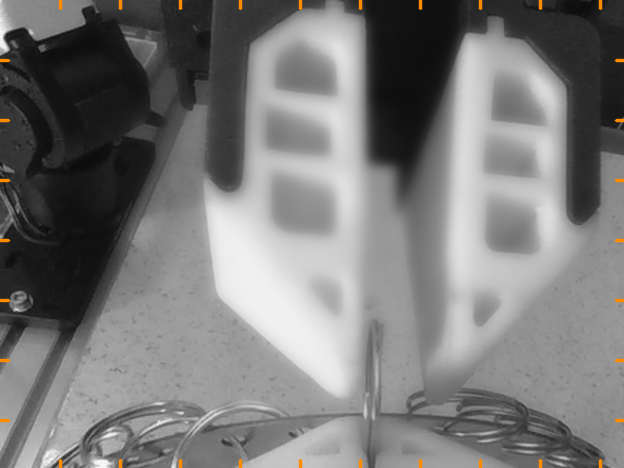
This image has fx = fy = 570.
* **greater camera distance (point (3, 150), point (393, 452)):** point (3, 150)
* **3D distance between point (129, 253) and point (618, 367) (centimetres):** 38
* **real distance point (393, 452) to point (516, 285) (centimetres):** 3
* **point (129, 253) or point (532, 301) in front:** point (532, 301)
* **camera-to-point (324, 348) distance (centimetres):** 9
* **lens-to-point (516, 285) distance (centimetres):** 9
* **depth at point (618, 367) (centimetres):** 41
